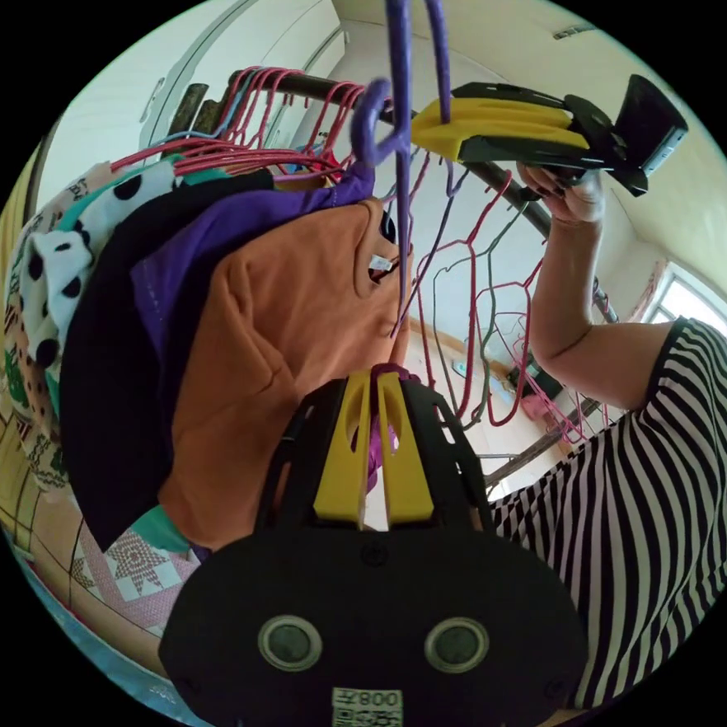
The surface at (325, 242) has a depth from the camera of 15 cm.
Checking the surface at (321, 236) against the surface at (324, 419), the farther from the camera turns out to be the surface at (321, 236).
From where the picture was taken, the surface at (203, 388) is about 12 cm away.
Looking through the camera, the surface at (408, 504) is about 6 cm away.
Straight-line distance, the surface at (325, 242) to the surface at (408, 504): 16 cm.
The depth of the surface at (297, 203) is 13 cm.
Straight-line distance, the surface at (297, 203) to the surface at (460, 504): 19 cm.
